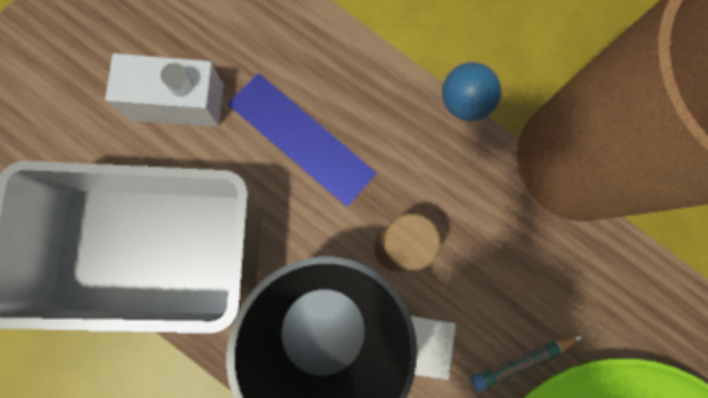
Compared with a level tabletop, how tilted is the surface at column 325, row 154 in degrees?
Approx. 0°
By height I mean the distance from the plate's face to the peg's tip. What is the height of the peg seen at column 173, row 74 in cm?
Approx. 1.7 cm
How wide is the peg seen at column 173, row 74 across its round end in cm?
Approx. 1.6 cm
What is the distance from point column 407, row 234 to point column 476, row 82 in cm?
Approx. 12.1 cm
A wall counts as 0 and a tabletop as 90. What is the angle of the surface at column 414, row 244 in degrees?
Approx. 90°
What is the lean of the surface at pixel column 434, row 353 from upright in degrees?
Approx. 90°
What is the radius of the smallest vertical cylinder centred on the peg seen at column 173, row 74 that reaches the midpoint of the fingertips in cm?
Approx. 18.7 cm
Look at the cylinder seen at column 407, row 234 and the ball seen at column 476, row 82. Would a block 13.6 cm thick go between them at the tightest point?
No
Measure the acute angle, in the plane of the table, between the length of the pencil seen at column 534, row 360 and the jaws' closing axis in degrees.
Approx. 20°
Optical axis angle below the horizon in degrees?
Approx. 81°
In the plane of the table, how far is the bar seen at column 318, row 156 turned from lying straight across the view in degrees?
Approx. 40°
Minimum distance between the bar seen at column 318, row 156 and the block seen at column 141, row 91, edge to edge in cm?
Approx. 0.5 cm
